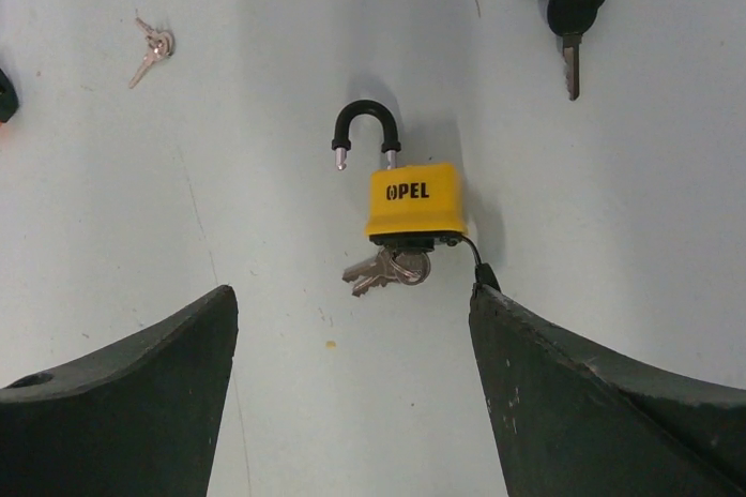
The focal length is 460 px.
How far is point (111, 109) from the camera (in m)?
0.332
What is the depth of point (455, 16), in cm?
24.7
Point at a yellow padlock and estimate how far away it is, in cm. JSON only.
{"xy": [415, 221], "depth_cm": 21.8}
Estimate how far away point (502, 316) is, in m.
0.117
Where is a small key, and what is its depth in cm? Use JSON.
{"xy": [160, 39], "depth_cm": 31.6}
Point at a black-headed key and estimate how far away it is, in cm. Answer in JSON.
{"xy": [569, 23], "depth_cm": 21.9}
